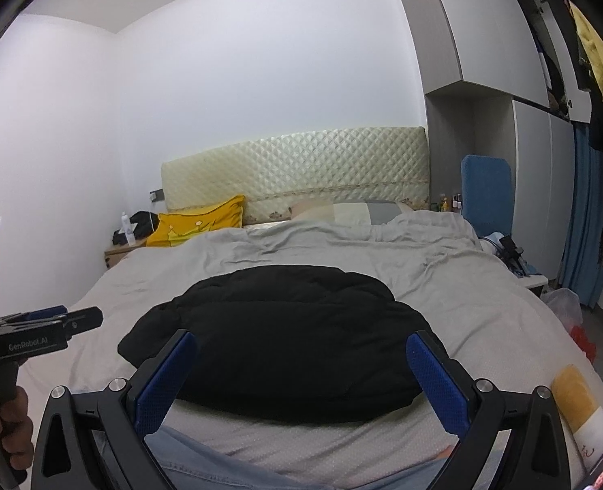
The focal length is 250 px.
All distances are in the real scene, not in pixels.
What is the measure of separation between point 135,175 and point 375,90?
5.957 ft

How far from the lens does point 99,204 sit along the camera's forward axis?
4.392 feet

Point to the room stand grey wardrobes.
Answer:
(540,183)

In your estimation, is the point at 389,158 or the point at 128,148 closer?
the point at 389,158

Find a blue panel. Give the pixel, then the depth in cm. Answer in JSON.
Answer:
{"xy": [486, 191], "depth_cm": 96.4}

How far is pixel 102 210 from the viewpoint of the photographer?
4.514 ft

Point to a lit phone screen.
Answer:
(594, 487)

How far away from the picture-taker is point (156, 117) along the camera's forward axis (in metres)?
1.421

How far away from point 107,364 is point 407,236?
108.9 cm

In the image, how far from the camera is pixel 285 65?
1274 millimetres

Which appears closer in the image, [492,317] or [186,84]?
[492,317]

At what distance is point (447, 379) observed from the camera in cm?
6.8

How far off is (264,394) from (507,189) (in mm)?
1388

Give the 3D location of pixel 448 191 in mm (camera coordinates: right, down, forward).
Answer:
(952, -356, 1393)

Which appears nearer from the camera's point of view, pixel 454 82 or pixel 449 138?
pixel 454 82

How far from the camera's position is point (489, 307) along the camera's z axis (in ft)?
1.582

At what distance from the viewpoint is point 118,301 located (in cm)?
71.7

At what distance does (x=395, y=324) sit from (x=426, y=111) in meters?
1.444

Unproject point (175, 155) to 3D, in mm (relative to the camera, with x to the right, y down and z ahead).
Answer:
(-880, -634, 1512)

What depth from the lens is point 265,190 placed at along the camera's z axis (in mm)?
1470
